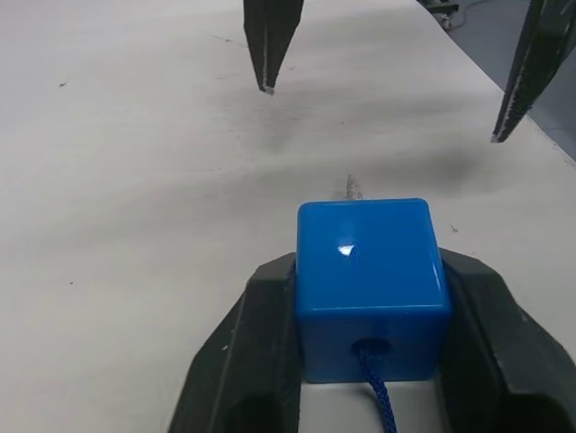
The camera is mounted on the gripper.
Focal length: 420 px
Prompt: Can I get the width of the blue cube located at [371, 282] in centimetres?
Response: approx. 2.7cm

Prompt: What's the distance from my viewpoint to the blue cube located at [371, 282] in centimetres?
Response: approx. 7.7cm

